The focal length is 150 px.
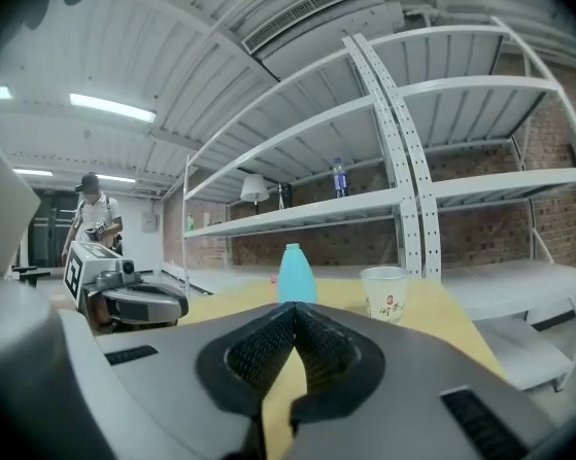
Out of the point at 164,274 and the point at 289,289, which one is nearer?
the point at 289,289

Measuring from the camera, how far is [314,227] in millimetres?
1349

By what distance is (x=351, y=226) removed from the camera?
1.150 m

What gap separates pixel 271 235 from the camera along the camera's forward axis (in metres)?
1.652

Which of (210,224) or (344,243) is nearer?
(344,243)

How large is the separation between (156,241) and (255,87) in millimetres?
5559

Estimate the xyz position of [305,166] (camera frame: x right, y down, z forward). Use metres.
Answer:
(0.133, -0.495, 1.147)

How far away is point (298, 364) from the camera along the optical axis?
0.161m

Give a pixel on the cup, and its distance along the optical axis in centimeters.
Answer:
(387, 291), 20.3 centimeters

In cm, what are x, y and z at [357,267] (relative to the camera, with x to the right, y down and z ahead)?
(50.7, 27.7, 107.5)

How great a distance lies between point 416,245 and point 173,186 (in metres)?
4.946

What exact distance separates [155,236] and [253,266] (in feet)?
16.643

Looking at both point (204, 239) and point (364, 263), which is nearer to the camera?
point (364, 263)

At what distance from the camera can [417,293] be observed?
29.4 cm

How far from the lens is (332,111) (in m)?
0.567

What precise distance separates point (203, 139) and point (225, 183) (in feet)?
6.937

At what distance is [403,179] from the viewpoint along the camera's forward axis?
1.387 ft

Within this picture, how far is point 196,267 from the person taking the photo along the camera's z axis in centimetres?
284.3
